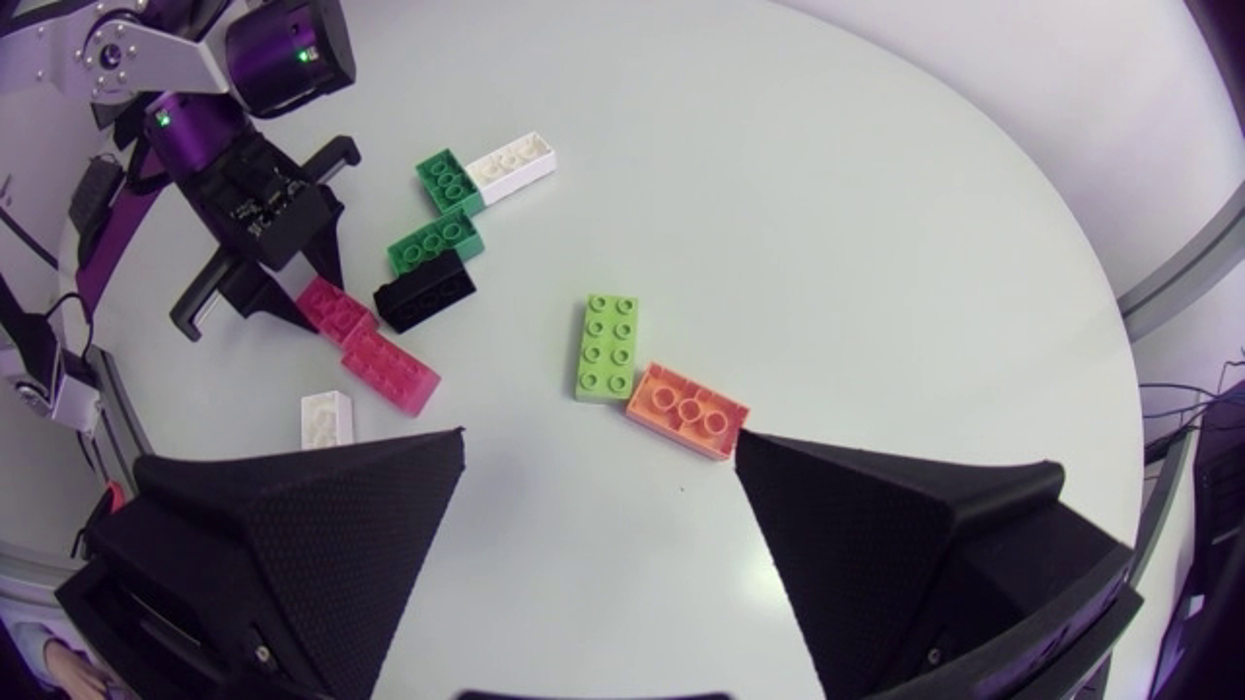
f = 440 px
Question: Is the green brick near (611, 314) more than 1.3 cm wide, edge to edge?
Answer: yes

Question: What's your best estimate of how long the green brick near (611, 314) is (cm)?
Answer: 6.2

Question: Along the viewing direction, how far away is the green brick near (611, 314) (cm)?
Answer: 26.2

